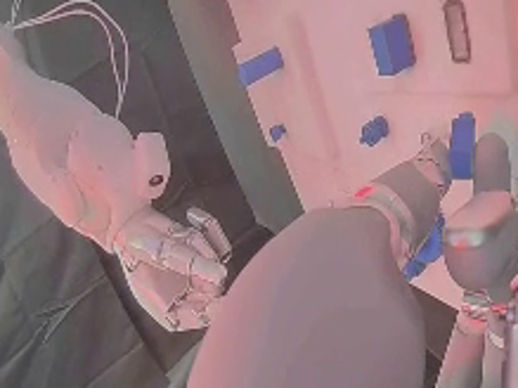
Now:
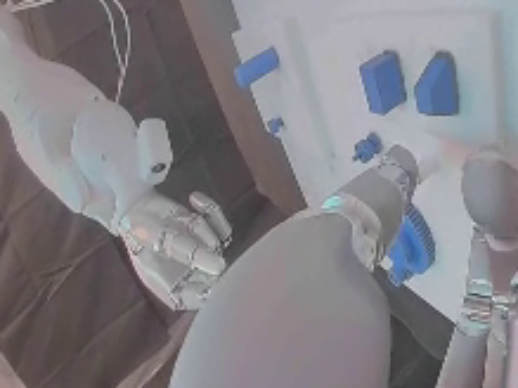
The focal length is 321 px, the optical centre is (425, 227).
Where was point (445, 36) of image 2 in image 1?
out of view
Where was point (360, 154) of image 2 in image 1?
[367, 137]
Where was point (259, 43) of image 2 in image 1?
[260, 45]
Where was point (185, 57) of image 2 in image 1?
[182, 94]
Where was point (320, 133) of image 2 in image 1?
[324, 129]
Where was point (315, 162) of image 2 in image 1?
[318, 166]
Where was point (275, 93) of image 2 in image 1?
[277, 95]
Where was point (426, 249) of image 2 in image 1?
[439, 228]
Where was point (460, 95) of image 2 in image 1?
[471, 41]
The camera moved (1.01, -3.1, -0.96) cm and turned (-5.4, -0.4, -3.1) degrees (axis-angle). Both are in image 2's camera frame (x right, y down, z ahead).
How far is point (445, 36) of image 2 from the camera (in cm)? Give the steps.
Same point in image 1: out of view, so can't triangulate
Depth by eye ≈ 12.6 cm
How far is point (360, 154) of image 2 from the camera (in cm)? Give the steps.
Same point in image 1: (367, 137)
Lens distortion: too large to triangulate
Depth by eye ≈ 21.1 cm
